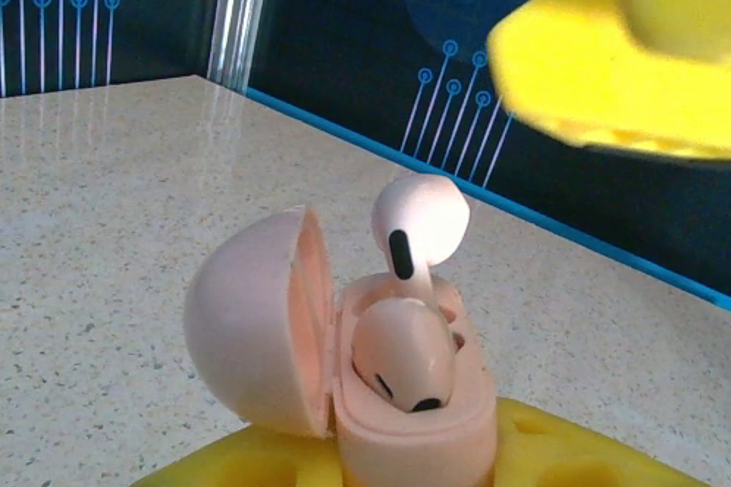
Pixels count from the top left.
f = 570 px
**Question:** To get to the earbud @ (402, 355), must the lid move right or left in the picture?
**Answer:** Right

**Question:** In the wrist camera image, does the earbud need to be moved right or left to be at the pale pink charging case @ (269, 333)?
**Answer:** Left

**Question:** is the earbud less than 3 centimeters across
**Answer:** Yep

